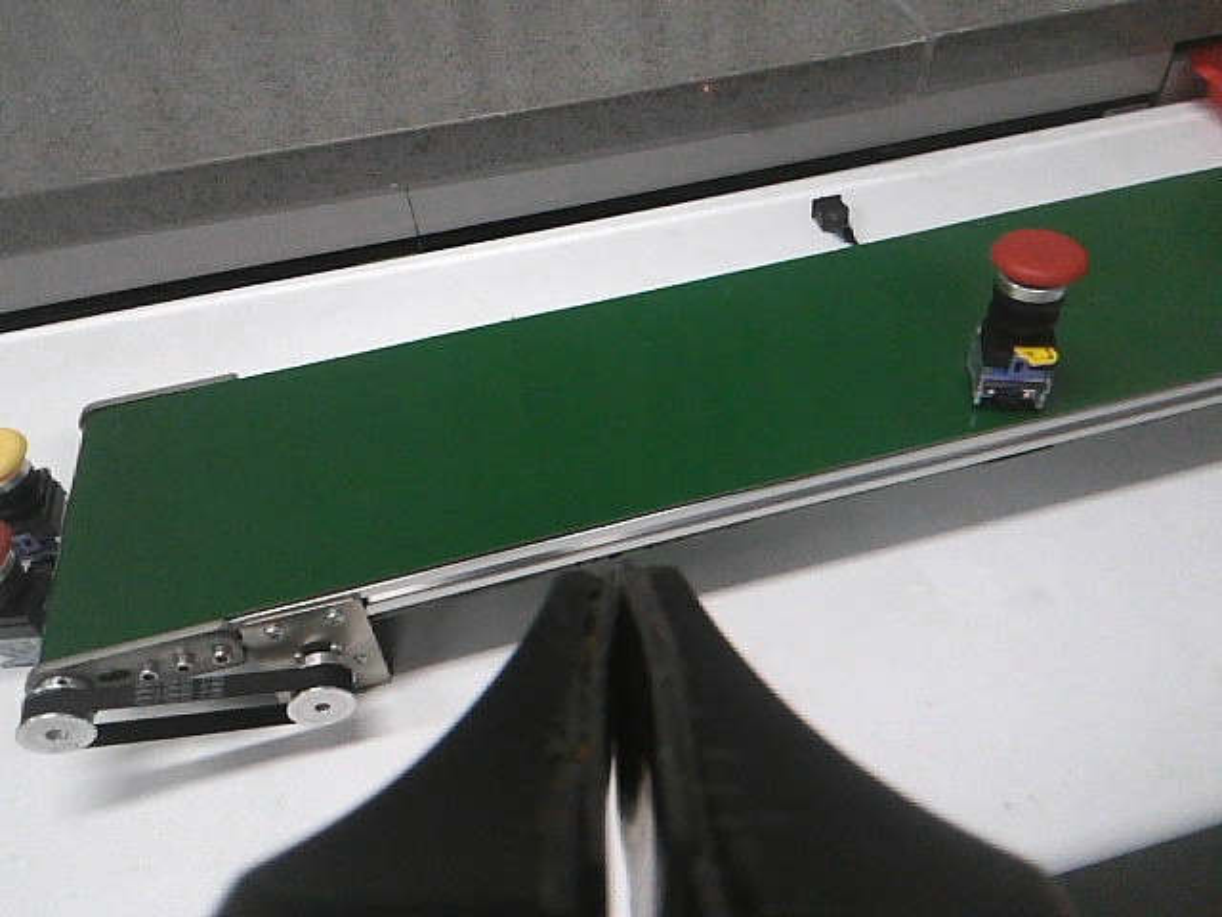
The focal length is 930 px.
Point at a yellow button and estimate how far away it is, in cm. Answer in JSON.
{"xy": [10, 461], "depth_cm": 45.0}
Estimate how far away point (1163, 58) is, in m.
0.71
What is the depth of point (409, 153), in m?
0.61
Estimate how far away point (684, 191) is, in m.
0.69
